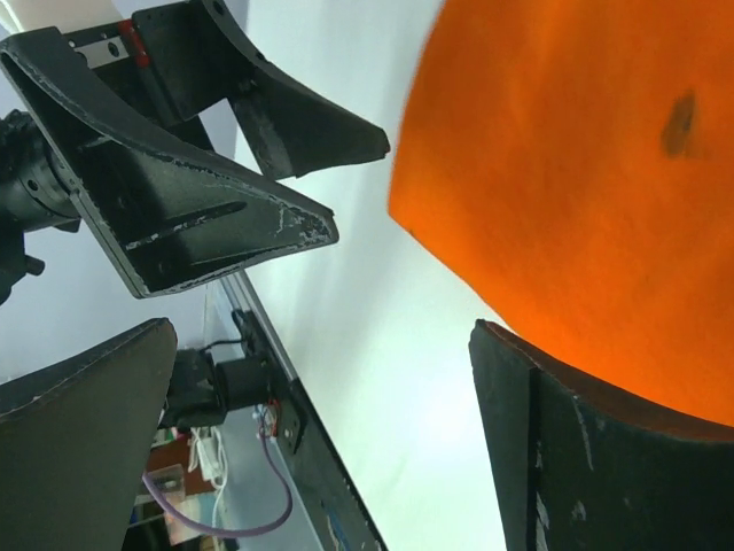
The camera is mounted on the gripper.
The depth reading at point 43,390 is three inches.
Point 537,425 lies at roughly four inches from the camera.
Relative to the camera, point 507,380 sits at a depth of four inches.
